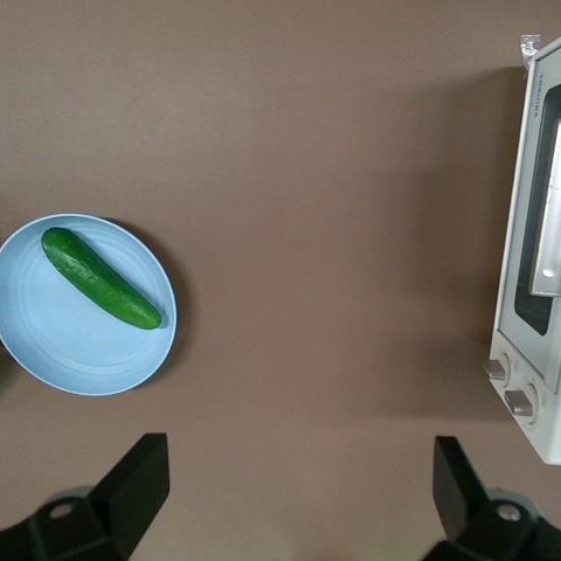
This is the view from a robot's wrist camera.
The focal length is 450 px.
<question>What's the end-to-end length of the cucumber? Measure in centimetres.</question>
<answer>15.9cm</answer>
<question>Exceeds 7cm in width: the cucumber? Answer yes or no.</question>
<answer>No</answer>
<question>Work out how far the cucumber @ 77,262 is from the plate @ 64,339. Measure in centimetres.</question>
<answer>12.3cm</answer>
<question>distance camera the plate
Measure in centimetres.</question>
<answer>56.5cm</answer>
